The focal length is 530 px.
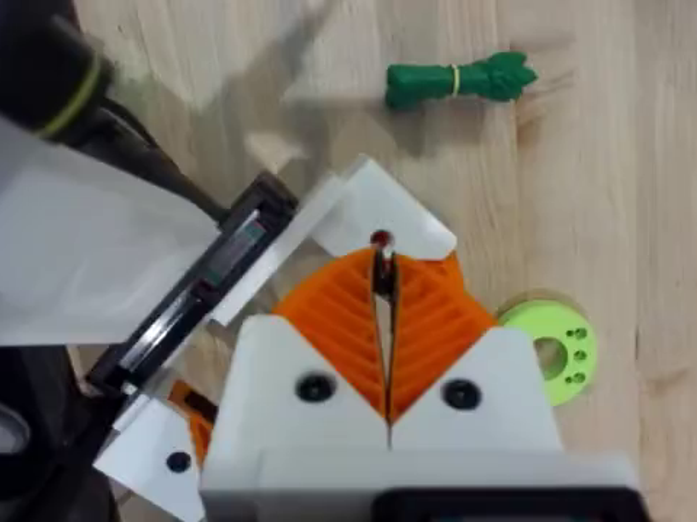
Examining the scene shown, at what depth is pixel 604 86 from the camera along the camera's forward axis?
37.4cm

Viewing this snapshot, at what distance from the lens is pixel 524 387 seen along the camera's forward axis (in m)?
0.14

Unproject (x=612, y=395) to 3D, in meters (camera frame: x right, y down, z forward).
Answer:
(0.224, 0.114, 0.441)

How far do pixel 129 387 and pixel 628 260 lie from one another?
36.7 centimetres

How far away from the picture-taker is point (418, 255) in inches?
8.67

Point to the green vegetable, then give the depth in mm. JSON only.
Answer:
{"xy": [465, 80], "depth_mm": 351}

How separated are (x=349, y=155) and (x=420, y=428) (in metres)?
0.28

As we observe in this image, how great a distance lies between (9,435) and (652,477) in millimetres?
1410

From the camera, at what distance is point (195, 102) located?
371mm

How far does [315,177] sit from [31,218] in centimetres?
26.6

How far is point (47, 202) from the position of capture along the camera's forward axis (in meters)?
0.13

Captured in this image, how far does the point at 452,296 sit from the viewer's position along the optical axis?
17.2cm

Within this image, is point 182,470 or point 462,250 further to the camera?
point 462,250

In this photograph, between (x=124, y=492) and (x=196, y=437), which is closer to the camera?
(x=196, y=437)

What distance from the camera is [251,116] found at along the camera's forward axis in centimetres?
37.5

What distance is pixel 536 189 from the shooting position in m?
0.39

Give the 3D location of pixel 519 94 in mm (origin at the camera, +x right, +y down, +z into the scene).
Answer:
(118, -116, 361)

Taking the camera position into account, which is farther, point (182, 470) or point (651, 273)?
point (651, 273)
